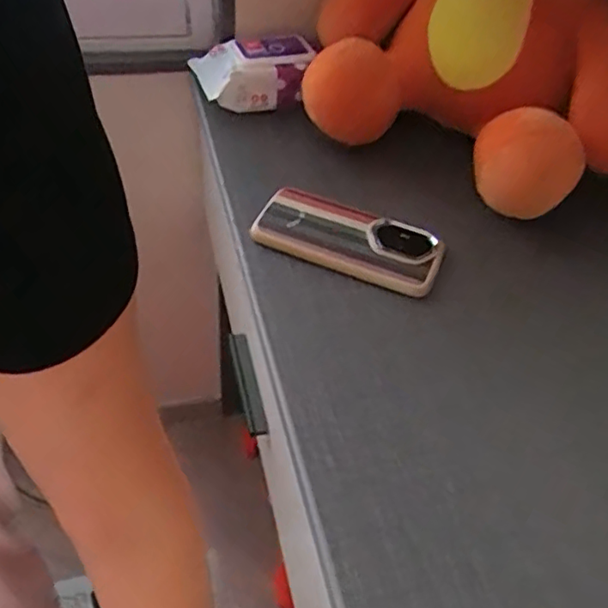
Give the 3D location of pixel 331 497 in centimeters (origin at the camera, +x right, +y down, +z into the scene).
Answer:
(1.8, 12.9, 40.2)

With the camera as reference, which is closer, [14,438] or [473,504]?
[14,438]

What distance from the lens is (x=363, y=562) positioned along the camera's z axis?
0.37 m

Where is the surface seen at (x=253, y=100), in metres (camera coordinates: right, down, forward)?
(-0.050, -0.201, 0.599)

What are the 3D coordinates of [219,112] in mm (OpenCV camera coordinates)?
(-83, -189, 596)

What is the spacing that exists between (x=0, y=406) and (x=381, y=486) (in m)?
0.26

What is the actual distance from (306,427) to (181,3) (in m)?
0.45

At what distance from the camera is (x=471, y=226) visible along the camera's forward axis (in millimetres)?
585

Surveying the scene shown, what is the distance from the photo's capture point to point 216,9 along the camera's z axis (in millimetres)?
600

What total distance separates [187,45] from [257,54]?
3.56 inches

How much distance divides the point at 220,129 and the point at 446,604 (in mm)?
447

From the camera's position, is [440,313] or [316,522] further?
[440,313]

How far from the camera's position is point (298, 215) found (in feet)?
1.73

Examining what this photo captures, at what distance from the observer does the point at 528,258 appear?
0.56 meters

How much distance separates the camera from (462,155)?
57.0 cm

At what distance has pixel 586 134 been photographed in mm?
478

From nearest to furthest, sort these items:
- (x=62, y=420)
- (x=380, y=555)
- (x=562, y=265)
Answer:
(x=62, y=420) → (x=380, y=555) → (x=562, y=265)

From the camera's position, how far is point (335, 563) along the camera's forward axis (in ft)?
1.19

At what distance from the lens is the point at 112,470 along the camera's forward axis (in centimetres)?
28.1

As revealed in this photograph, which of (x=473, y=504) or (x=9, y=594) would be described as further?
(x=9, y=594)

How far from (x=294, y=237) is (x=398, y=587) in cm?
28.3

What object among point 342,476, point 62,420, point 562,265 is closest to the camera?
point 62,420

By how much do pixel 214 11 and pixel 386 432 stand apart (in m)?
0.44
